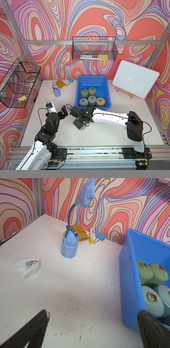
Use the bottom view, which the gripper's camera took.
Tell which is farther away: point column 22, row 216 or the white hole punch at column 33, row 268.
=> point column 22, row 216
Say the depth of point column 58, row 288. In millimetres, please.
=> 300mm
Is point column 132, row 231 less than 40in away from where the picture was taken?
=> yes
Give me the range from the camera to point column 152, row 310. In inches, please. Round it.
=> 9in
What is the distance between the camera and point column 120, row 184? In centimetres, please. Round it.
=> 42cm
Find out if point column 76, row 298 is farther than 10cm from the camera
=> yes
